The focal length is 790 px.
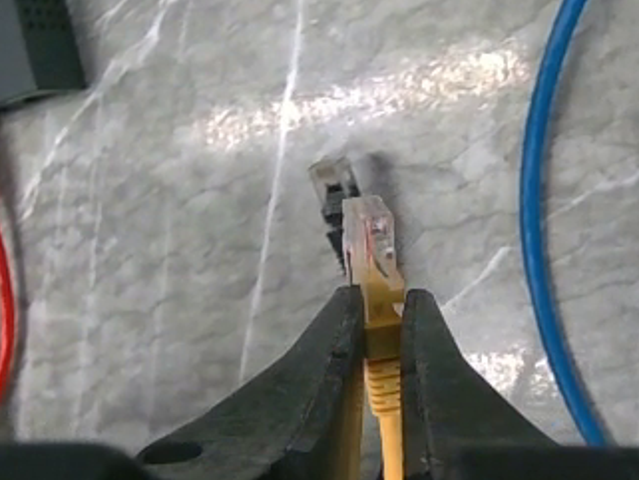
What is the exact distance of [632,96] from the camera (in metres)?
0.214

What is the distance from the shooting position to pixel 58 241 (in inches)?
12.84

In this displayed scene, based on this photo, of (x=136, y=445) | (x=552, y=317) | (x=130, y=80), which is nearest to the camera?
(x=552, y=317)

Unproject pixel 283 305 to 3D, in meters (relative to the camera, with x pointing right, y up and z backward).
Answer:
(-0.012, -0.023, -0.281)

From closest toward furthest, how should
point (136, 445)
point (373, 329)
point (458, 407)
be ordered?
1. point (458, 407)
2. point (373, 329)
3. point (136, 445)

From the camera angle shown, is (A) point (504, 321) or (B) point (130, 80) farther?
(B) point (130, 80)

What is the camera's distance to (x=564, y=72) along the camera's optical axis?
22.2cm

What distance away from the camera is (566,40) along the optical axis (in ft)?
0.692

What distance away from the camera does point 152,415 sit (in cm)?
31.9

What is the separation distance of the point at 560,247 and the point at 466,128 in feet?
0.153

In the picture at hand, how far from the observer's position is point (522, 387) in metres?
0.244

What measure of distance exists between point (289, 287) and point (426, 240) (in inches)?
2.17

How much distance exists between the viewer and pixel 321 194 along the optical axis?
0.859 feet

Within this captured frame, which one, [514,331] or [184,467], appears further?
[514,331]

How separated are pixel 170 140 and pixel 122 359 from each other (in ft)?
0.299

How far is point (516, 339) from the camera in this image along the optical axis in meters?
0.243

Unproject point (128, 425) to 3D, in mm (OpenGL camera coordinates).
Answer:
(-75, -74, -326)

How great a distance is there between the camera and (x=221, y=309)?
0.294m

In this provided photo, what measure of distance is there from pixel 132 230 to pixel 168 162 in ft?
0.105

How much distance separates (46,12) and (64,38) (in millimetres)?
11

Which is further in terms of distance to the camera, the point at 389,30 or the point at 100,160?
the point at 100,160

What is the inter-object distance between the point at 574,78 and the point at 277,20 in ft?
0.332

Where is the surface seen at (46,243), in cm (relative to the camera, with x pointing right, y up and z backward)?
(-10.9, -0.1, -32.9)
